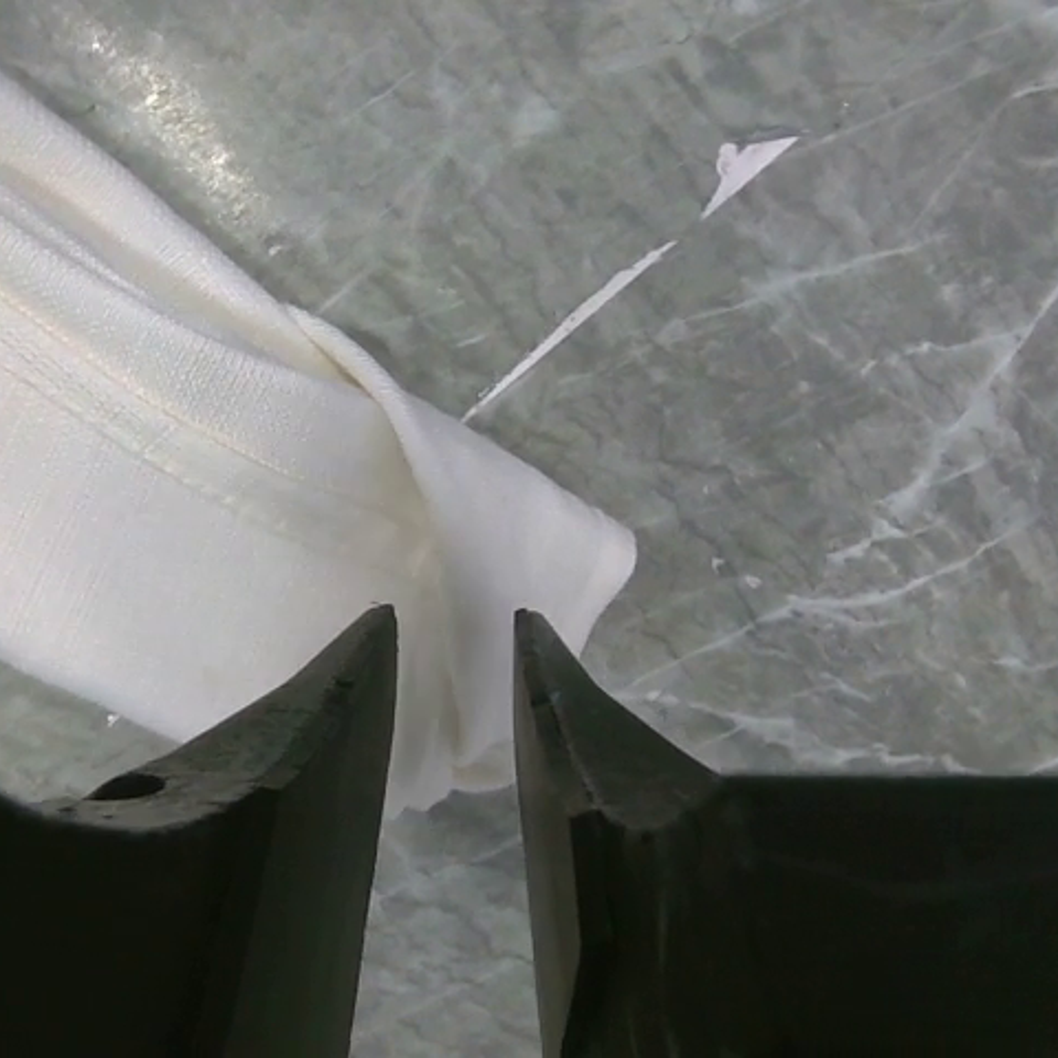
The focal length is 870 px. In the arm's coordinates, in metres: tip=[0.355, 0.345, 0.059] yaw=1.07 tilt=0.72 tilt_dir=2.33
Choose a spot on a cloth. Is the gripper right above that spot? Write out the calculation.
Cloth: at (51, 435)
Going straight down, the gripper lands at: (416, 582)
Offset right in the picture ≈ -0.067 m
Offset up in the picture ≈ 0.033 m
Picture right, in the arm's axes = (cos(yaw), sin(yaw)) = (cos(1.07), sin(1.07)) = (0.480, 0.877)
Picture up, in the arm's axes = (-sin(yaw), cos(yaw)) = (-0.877, 0.480)
Move = offset right × picture right + offset up × picture up = -0.067 × (0.480, 0.877) + 0.033 × (-0.877, 0.480) = (-0.061, -0.043) m
Target = tip + move = (0.355, 0.345) + (-0.061, -0.043) = (0.294, 0.302) m
Length of the move = √((-0.061)² + (-0.043)²) = 0.075 m
Lined up (within 0.02 m)? 0.075 ≥ 0.02, so no
